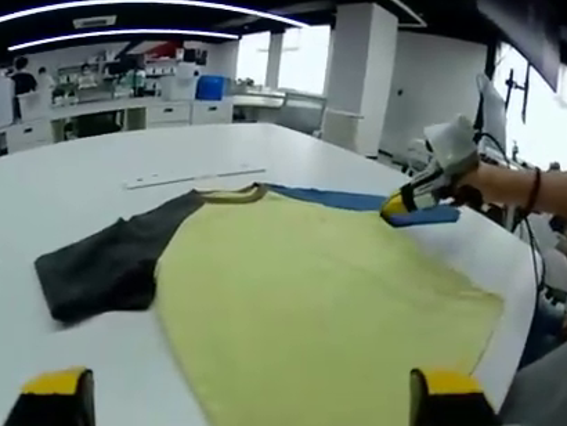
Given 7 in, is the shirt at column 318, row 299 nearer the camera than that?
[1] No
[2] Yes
1
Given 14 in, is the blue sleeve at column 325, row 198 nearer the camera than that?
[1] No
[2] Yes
1
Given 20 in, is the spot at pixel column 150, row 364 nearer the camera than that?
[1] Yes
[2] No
1
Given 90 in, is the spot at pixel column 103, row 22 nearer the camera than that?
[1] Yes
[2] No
2
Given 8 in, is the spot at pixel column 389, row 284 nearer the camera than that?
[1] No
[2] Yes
1
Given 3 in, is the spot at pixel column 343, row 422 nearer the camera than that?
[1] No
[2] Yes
1
